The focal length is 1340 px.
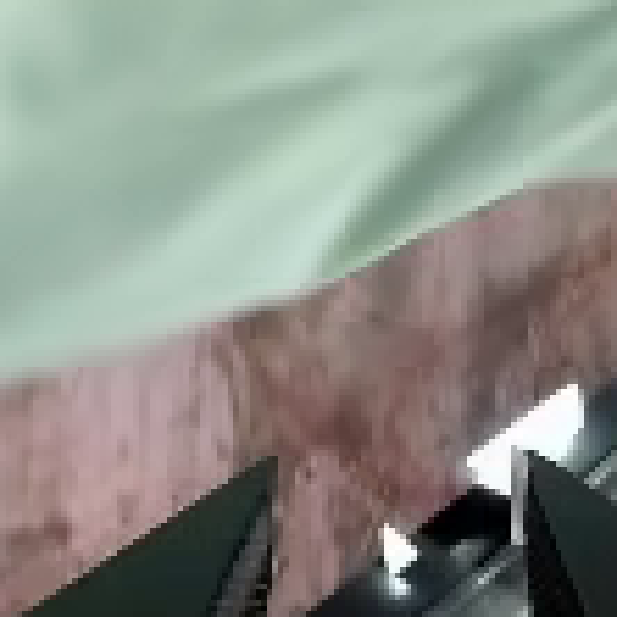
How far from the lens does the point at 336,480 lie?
569 mm

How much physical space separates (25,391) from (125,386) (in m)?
0.043

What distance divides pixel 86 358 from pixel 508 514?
1.031 feet

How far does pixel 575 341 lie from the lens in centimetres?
70.9

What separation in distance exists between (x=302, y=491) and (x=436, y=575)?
12.4 centimetres

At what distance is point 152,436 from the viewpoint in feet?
1.557

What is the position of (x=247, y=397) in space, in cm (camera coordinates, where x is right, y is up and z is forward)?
(-2.3, -3.4, 51.2)

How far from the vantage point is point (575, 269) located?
697mm

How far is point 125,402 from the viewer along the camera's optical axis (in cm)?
46.1

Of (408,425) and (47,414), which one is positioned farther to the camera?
(408,425)

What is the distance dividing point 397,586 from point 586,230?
21.6 centimetres

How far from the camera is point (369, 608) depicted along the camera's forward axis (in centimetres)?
60.5

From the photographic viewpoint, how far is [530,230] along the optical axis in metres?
0.655

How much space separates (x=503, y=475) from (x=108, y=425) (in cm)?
27.8

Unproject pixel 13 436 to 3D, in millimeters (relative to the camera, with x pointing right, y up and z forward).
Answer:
(-92, -40, 426)

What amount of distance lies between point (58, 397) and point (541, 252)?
0.309 metres

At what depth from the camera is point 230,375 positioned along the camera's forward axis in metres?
0.502

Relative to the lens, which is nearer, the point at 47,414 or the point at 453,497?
the point at 47,414

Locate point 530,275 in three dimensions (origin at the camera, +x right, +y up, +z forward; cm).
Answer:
(11.1, 1.7, 66.3)

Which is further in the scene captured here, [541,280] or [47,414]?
[541,280]

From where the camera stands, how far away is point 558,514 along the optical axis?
0.482 feet
